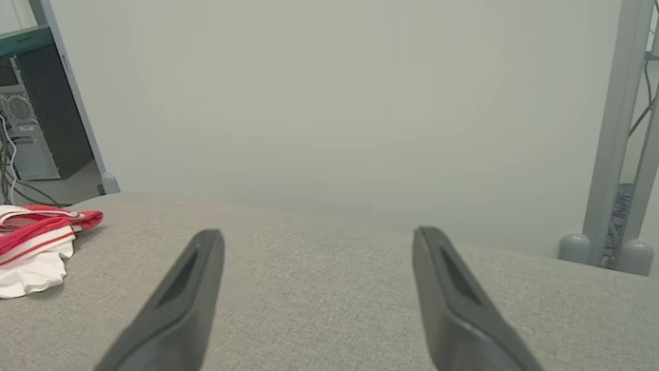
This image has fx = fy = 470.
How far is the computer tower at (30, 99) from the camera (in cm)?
161.6
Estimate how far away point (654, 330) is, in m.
0.324
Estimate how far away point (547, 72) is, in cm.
58.2
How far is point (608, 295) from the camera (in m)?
0.366
